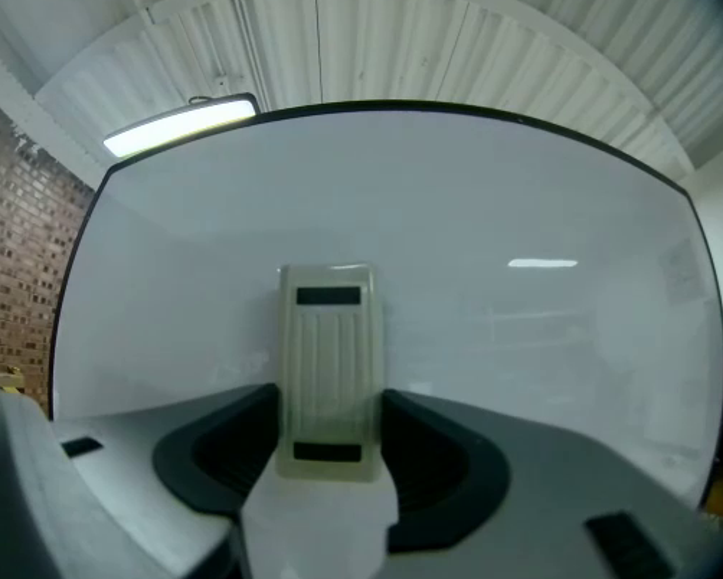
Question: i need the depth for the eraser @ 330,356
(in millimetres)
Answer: 96 mm.

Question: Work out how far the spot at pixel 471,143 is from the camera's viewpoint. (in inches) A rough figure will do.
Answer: 7 in.

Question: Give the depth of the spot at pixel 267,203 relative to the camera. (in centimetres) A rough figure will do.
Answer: 17 cm.

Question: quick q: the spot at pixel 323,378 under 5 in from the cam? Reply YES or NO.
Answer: YES.

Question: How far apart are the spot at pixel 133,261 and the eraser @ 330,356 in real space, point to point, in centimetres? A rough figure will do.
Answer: 25 cm.

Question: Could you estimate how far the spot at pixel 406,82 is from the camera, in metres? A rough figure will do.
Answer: 1.03 m.

